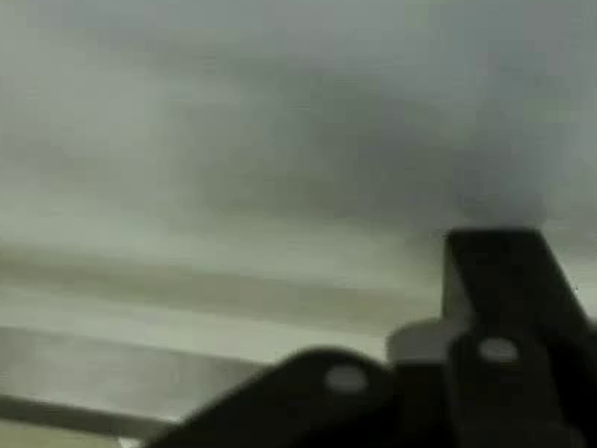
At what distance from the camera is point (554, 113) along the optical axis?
0.14m

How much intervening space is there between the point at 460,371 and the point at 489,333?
0.43 inches

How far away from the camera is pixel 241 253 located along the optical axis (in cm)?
18.2

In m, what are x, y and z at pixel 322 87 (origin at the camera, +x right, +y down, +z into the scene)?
(0.003, -0.019, 0.147)

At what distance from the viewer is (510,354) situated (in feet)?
0.41

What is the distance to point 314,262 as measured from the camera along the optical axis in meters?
0.18

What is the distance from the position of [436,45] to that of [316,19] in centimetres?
1.6

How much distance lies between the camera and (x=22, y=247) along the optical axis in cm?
19.0

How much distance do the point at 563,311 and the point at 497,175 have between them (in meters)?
0.03

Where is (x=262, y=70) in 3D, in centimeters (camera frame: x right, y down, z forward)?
(-0.5, -2.1, 14.6)

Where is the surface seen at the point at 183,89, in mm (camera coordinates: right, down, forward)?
(-16, -19, 152)

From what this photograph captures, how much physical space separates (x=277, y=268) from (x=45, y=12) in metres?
0.06

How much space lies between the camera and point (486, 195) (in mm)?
161

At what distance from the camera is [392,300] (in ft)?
0.61

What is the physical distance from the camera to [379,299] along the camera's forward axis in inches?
7.36

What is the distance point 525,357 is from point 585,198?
41 mm

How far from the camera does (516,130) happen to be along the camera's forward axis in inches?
5.85
